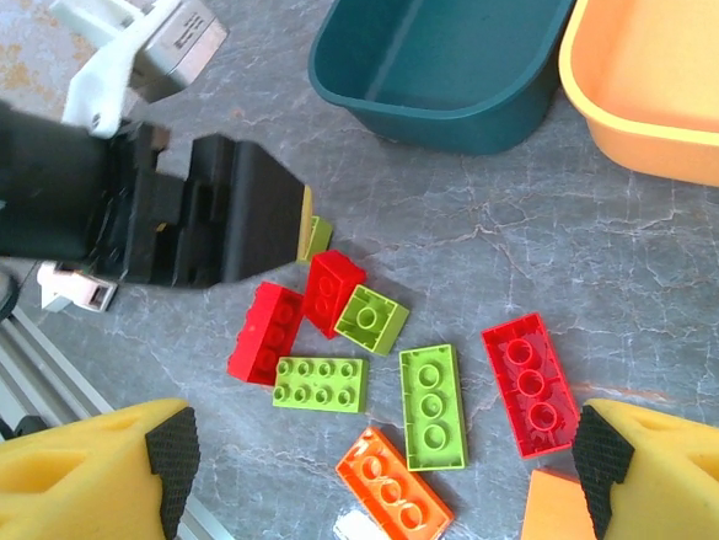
> Is the list [the red brick seen at (529, 383), the orange brick seen at (391, 482)] already sorted by image x from smallest to largest, with x growing rightward?
No.
> If crop_x is updated from the orange brick seen at (391, 482)'s center x to the red brick seen at (529, 383)'s center x, does the crop move toward the left or right?
Right.
